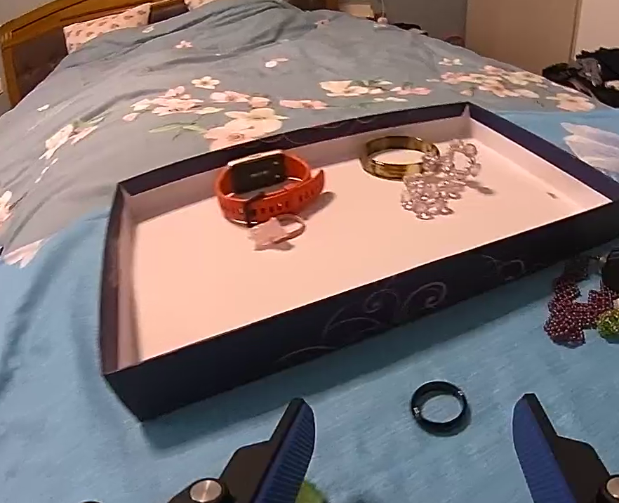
How far is point (x=69, y=401) from where the picture was taken?
1) 179 mm 2) 385 mm 3) 83 mm
1

Does point (x=226, y=157) lie farther from the camera than the dark blue tray located at (x=338, y=326)?
1) No 2) Yes
2

Now find how far point (x=301, y=133) is from the dark blue tray located at (x=338, y=326).
1) 125 mm 2) 82 mm 3) 191 mm 4) 292 mm
3

For this image, determine the depth of point (x=213, y=279).
1) 496 mm 2) 236 mm 3) 342 mm
2

